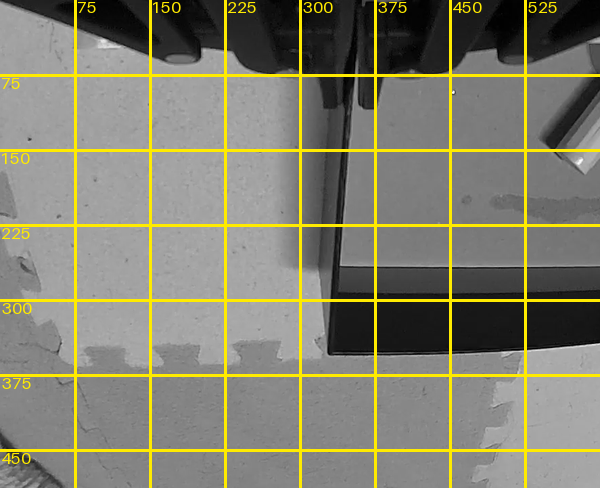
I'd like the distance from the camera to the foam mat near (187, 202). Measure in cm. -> 24.3 centimeters
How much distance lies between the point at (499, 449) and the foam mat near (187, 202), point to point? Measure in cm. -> 29.2 centimeters
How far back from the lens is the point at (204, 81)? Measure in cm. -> 21.5 centimeters
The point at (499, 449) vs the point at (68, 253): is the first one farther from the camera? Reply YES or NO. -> YES
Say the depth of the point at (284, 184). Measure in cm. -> 23.9 centimeters
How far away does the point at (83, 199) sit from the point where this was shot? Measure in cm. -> 24.1 centimeters
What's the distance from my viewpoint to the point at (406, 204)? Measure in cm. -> 24.2 centimeters
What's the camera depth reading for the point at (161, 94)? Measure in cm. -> 21.7 centimeters
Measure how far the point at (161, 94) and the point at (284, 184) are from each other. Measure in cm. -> 7.2 centimeters
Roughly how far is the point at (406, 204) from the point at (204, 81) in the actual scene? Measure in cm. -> 11.2 centimeters
